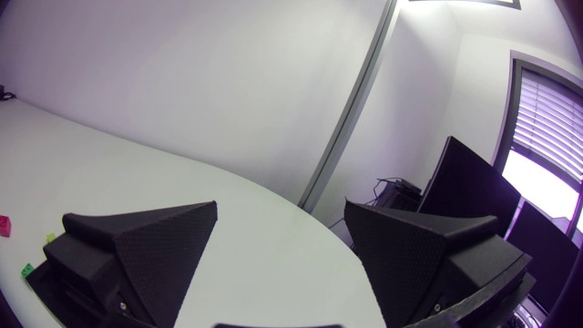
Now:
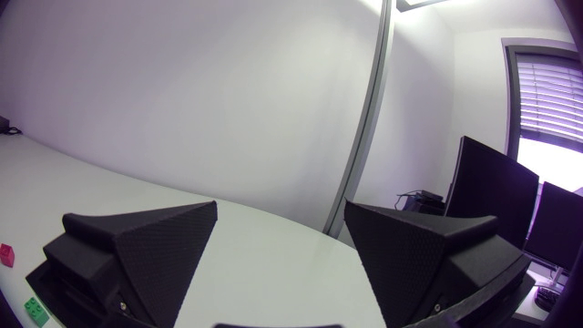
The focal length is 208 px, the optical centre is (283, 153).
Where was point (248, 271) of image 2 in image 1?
[218, 240]
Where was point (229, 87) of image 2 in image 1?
[220, 56]
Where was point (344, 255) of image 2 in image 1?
[313, 233]
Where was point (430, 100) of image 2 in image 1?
[425, 92]
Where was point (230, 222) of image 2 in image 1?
[208, 189]
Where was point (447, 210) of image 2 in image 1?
[423, 203]
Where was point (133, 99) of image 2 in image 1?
[125, 64]
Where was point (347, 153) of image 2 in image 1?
[332, 132]
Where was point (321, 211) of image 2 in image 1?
[298, 186]
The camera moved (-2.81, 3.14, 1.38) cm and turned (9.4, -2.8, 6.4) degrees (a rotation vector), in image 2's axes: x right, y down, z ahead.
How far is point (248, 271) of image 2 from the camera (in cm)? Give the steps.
Same point in image 1: (218, 240)
Lens distortion: too large to triangulate
Depth by eye ≈ 38.8 cm
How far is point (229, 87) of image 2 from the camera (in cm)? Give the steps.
Same point in image 1: (220, 56)
Lens distortion: too large to triangulate
Depth by eye ≈ 73.3 cm
